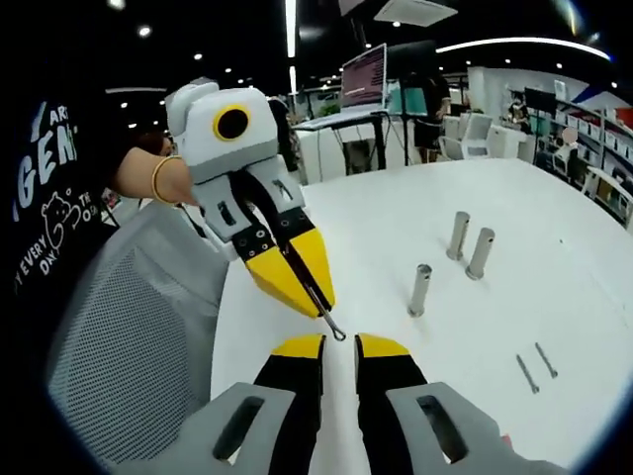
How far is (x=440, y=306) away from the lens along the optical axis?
0.194 metres

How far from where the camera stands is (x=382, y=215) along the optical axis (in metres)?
0.366

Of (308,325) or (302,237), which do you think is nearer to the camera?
(302,237)

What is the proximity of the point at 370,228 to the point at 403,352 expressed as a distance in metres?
0.272

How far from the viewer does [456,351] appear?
148 millimetres

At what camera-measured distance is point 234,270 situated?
0.986ft

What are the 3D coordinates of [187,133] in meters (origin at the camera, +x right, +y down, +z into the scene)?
(-0.096, -0.073, 0.102)

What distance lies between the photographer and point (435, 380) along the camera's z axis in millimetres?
132

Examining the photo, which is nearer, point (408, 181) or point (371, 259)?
point (371, 259)

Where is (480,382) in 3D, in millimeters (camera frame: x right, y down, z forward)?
(132, 124, 115)

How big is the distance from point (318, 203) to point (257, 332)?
1.011 ft

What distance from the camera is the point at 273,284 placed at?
0.104 m

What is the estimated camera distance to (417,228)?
0.317 metres

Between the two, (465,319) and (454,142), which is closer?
(465,319)

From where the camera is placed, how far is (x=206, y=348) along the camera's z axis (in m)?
0.226

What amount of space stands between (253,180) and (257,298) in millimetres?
159

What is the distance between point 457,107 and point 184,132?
20.927 ft

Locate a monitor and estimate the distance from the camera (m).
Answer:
(365,74), 0.550 m
